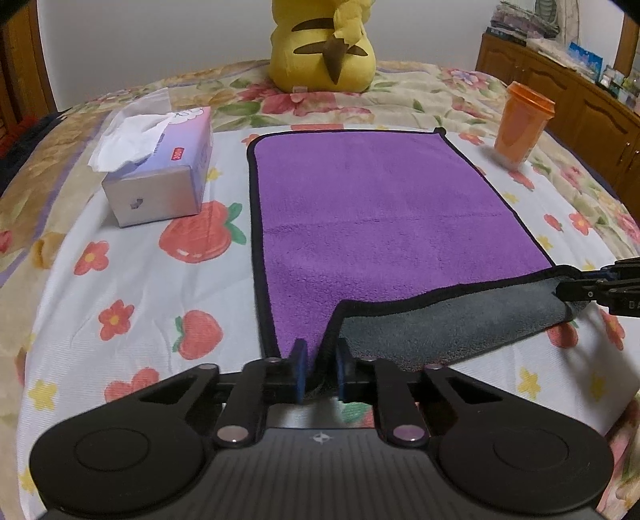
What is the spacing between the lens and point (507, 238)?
0.267 m

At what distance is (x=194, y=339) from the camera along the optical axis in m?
0.182

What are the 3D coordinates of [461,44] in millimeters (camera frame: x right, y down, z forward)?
(850, -1431, 1264)

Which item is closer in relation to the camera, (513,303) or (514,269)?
(513,303)

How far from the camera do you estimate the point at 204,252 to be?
0.230m

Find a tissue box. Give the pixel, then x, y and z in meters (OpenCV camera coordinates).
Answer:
(159, 176), at (-0.139, -0.086, 0.216)

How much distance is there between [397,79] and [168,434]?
87.2 centimetres

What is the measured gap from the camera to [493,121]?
1.861ft

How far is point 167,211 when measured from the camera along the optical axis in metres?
0.245

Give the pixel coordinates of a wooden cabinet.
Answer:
(579, 100)

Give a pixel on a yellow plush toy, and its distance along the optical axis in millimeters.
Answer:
(324,43), 446 millimeters

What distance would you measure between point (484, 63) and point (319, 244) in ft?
6.507

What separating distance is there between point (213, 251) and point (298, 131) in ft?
0.745

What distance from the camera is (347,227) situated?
25.3cm

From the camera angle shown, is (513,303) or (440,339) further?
(513,303)

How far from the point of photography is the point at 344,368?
106 millimetres

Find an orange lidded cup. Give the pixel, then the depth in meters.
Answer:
(520, 124), 0.320 meters

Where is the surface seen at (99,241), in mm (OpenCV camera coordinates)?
(-216, -34, 228)

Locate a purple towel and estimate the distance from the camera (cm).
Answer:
[371, 208], 27.2 cm

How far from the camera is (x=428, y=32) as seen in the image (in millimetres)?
1199

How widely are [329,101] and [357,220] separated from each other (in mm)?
384

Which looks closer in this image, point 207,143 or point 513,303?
point 513,303
